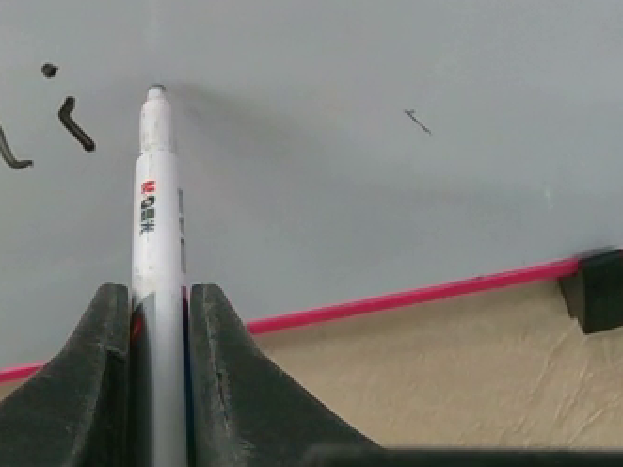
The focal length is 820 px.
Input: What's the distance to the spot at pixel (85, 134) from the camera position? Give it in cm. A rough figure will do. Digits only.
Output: 21
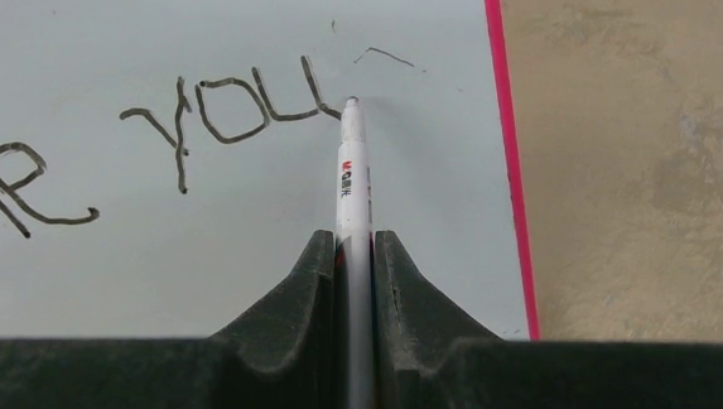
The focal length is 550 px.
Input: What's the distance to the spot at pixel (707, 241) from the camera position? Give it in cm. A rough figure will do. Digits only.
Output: 36
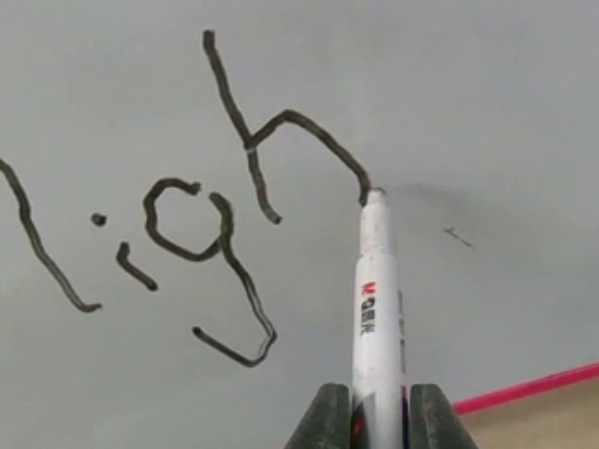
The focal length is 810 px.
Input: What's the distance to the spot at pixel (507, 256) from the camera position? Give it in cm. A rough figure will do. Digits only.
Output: 22
